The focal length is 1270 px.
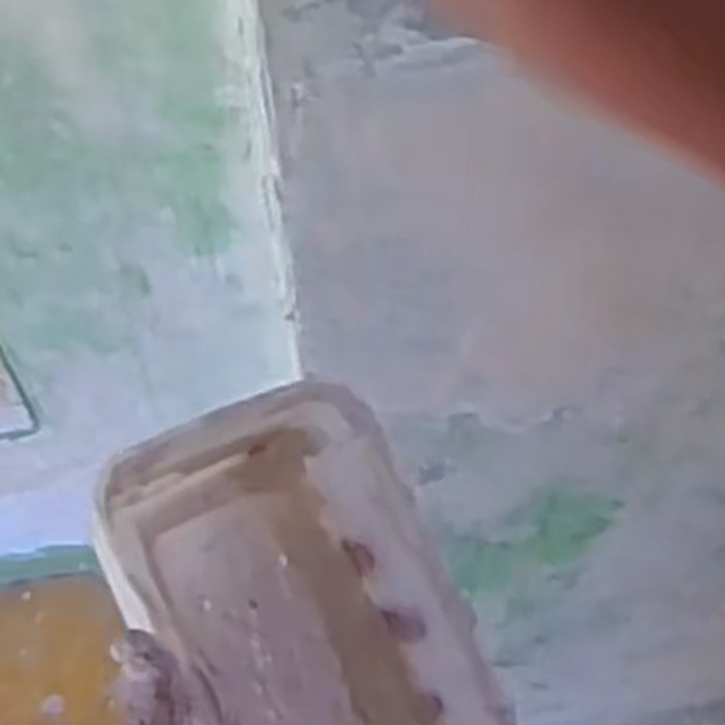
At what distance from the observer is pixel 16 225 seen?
1265mm

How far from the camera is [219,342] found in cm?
140.4

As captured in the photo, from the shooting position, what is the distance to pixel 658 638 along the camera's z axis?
3.466 feet

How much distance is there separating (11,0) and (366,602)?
0.749 m

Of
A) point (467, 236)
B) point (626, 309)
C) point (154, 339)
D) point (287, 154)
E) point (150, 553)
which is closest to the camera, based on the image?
point (150, 553)

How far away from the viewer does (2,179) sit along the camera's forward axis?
1.210m

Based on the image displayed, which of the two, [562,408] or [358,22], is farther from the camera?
[562,408]

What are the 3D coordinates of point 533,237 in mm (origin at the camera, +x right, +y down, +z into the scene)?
(81, -59, 607)

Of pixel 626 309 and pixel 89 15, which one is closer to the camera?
pixel 626 309

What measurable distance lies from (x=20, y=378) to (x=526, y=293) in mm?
944

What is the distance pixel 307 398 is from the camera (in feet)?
1.513

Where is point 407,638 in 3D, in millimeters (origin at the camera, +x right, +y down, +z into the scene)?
(17, 106, 484)

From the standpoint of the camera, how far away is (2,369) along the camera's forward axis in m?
1.440

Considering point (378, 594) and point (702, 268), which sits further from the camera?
point (702, 268)

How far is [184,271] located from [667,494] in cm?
66.5

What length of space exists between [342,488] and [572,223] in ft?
0.647

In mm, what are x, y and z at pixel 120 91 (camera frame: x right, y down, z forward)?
(-219, -245, 1154)

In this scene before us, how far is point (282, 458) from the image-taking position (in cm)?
48.9

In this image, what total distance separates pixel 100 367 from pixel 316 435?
3.264 ft

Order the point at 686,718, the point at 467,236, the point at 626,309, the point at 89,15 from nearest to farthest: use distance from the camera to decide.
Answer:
the point at 467,236 < the point at 626,309 < the point at 89,15 < the point at 686,718

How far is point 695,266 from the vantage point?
2.132 ft

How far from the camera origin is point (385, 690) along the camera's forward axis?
48.0 centimetres

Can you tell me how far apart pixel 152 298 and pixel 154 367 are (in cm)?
10.5
